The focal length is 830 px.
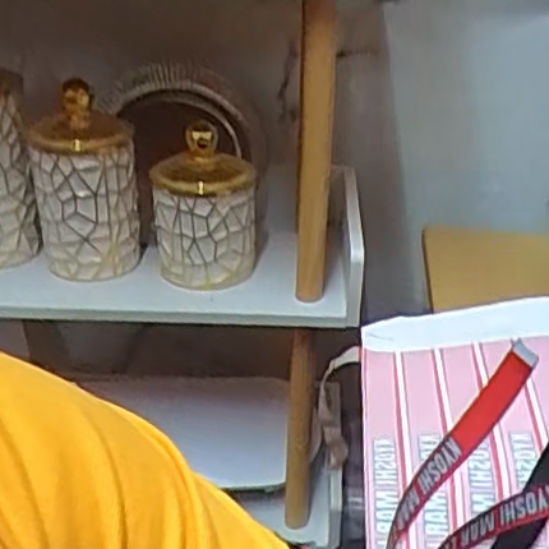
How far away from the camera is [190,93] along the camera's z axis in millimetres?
1122

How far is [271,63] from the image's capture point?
1.119m

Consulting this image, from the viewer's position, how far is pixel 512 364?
2.296 feet

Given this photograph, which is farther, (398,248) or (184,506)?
(398,248)

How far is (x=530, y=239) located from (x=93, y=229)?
0.516 metres

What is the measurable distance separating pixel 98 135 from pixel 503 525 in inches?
23.21

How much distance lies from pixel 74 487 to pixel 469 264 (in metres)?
0.866

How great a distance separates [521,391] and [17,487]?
0.522 metres

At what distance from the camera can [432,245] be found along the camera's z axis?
3.462 ft

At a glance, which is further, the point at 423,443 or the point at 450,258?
the point at 450,258

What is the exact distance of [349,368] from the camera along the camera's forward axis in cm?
76.6

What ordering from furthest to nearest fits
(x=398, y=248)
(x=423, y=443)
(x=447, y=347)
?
(x=398, y=248) > (x=447, y=347) > (x=423, y=443)

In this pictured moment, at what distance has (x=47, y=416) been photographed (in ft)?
0.798

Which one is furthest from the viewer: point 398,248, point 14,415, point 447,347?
point 398,248

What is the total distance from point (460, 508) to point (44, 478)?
42.8cm

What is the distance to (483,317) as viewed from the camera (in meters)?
0.780

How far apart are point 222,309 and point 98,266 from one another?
0.147m

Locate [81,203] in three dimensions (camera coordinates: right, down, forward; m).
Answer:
(-0.203, -0.074, 0.883)

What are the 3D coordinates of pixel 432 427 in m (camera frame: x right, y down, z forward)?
(0.128, 0.123, 0.659)

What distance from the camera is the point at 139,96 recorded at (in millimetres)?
1169

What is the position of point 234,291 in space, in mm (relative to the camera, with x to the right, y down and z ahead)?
(-43, 19, 888)

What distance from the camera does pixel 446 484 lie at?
1.960 feet

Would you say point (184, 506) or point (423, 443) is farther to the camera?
point (423, 443)
